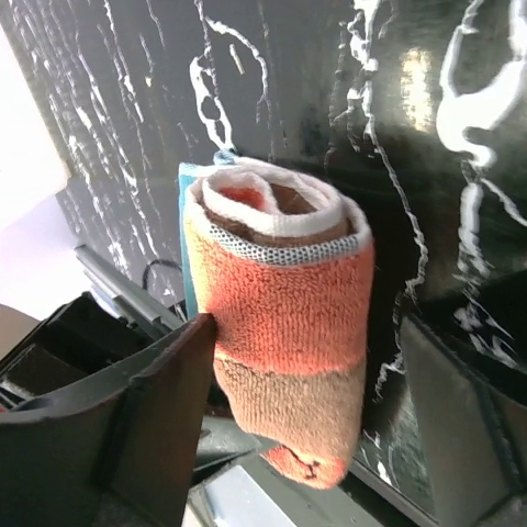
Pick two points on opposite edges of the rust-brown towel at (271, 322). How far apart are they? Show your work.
True size ~ 10.2 cm
Edge pixels: (263, 435), (284, 169)
Size in the image = sqrt((284 - 263)**2 + (435 - 169)**2) = 267 px
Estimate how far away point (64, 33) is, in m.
0.30
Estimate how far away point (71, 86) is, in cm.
33.8
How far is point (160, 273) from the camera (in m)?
0.37
